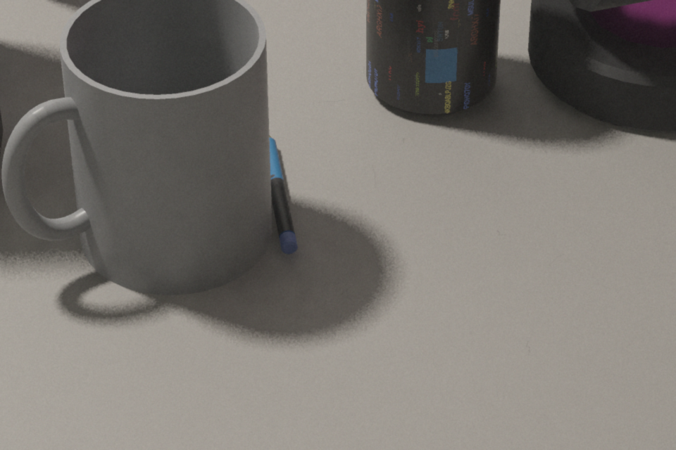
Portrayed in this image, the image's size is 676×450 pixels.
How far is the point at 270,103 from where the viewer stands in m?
1.083

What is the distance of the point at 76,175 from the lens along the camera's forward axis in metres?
0.961

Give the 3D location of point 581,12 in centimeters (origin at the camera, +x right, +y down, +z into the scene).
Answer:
(12.5, -10.9, 108.4)

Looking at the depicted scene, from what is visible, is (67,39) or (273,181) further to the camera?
(273,181)

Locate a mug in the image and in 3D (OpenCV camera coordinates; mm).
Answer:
(159,154), at (-78, -31, 918)

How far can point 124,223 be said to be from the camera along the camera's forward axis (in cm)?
94.8

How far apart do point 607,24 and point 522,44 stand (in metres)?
0.066

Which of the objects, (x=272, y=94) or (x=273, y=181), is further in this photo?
(x=272, y=94)

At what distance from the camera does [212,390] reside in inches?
36.31

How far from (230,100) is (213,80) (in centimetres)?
8.3

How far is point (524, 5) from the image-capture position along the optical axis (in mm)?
1151

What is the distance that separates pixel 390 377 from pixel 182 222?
116 mm

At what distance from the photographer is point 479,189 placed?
102.9cm

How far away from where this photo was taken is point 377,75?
106.9 centimetres

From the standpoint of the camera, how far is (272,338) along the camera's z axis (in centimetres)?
94.8

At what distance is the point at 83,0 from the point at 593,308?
14.15 inches

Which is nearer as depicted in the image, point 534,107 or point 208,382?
point 208,382

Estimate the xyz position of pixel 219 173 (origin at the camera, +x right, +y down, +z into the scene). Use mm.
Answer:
(-52, -23, 934)
